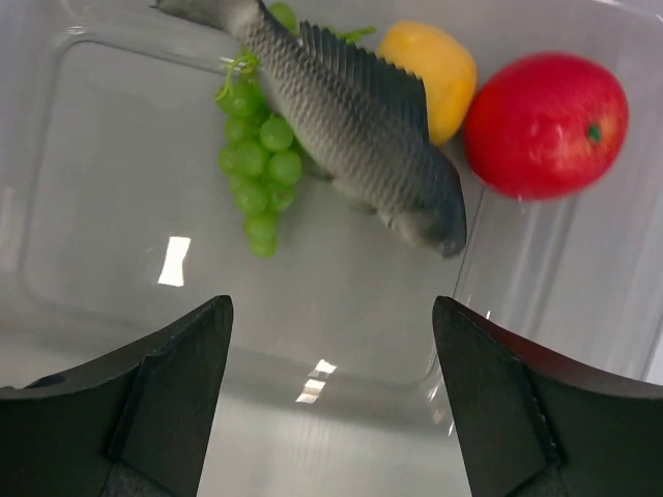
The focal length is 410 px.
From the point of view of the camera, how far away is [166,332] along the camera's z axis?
0.106 metres

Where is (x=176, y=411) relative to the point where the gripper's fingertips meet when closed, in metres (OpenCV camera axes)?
(-0.037, 0.019, -0.051)

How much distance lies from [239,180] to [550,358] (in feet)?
0.607

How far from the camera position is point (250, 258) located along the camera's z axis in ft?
0.893

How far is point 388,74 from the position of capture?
186mm

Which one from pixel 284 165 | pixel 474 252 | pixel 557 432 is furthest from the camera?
pixel 474 252

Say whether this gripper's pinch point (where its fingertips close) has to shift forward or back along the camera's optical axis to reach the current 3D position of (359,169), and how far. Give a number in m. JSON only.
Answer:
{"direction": "forward", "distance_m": 0.053}

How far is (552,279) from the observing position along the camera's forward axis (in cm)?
27.8

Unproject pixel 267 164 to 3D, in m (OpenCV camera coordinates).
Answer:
(-0.038, -0.049, 0.225)

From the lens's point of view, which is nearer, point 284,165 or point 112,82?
point 284,165

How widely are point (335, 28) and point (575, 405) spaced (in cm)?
25.8

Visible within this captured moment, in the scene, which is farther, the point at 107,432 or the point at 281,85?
the point at 281,85

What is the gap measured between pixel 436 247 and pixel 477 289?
2.52 inches

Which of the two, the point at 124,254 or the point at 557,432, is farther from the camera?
the point at 124,254

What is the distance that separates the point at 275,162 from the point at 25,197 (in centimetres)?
17.8

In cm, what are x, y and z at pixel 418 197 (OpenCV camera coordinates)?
(4.2, -2.9, 20.9)

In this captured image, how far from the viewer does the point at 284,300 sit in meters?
0.276

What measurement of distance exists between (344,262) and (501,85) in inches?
5.49

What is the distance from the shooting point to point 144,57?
0.257m

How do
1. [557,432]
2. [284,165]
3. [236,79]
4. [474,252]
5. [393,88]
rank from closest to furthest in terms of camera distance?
[557,432]
[393,88]
[284,165]
[236,79]
[474,252]

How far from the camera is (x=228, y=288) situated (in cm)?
27.4

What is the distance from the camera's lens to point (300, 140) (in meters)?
0.212

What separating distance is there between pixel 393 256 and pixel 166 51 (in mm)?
198

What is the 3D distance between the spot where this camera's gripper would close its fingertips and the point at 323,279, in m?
0.126

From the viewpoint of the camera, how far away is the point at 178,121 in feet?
0.859

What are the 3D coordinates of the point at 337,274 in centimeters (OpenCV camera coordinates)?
(0.1, 1.5, 27.5)

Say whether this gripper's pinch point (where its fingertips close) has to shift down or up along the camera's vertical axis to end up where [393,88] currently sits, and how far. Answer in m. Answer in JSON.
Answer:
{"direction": "up", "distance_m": 0.096}
